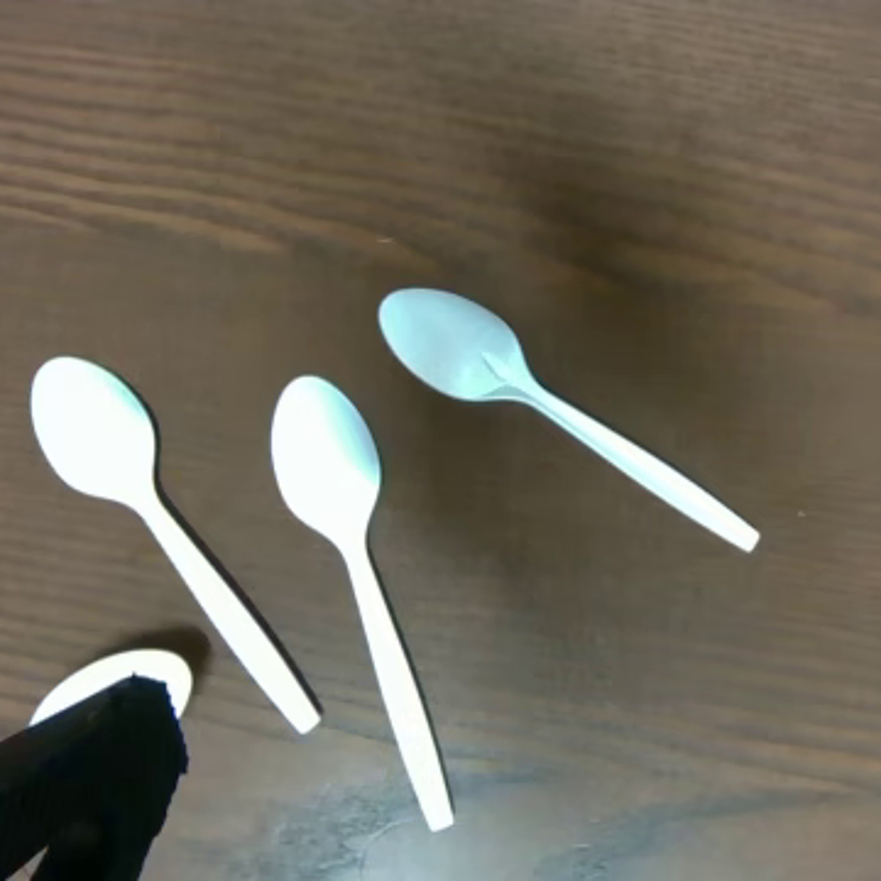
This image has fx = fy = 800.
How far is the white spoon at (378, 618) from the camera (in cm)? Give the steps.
True size ≈ 16.8 cm
Endpoints: (299, 380), (447, 826)
Apparent size = √((447 - 299)² + (826 - 380)²) = 470 px
Depth = focal length × true size / apparent size = 800 × 16.8 / 470 = 28.6 cm
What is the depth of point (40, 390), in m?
0.29
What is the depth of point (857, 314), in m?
0.32
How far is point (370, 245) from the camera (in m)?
0.32
